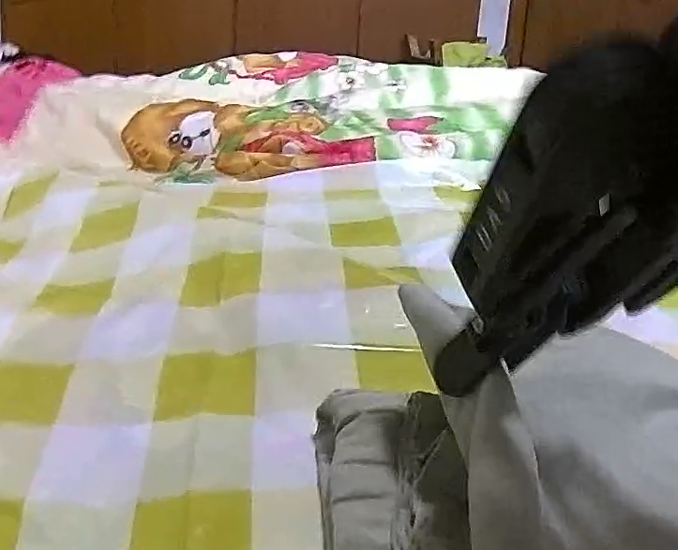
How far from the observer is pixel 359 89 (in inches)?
44.44

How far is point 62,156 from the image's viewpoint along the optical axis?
88.3 centimetres

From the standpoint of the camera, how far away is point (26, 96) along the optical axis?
110.1cm

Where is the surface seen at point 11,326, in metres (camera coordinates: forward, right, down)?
(0.425, -0.218, 0.022)

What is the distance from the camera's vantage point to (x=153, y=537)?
0.899ft

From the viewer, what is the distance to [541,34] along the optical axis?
2.87 metres

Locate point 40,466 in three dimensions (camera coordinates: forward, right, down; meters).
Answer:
(0.313, -0.150, 0.084)

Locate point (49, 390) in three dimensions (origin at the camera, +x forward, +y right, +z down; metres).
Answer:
(0.369, -0.166, 0.056)

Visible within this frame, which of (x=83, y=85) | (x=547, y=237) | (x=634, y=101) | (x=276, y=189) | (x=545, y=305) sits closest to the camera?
(x=634, y=101)

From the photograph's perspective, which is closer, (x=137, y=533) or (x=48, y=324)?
(x=137, y=533)

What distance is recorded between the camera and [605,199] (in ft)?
0.54

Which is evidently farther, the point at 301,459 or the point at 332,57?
the point at 332,57

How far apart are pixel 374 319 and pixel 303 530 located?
172 millimetres

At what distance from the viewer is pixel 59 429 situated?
338 millimetres

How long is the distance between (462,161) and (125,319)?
43.9 cm

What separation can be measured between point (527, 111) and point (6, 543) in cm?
26.9

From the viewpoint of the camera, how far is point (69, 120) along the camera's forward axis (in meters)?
0.95

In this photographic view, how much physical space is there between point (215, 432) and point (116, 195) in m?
0.35

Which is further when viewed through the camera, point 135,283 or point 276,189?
point 276,189

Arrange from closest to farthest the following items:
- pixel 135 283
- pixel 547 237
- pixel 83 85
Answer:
pixel 547 237 < pixel 135 283 < pixel 83 85

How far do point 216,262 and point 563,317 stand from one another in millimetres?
331

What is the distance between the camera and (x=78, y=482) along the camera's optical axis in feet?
1.00

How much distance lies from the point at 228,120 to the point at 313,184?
226mm
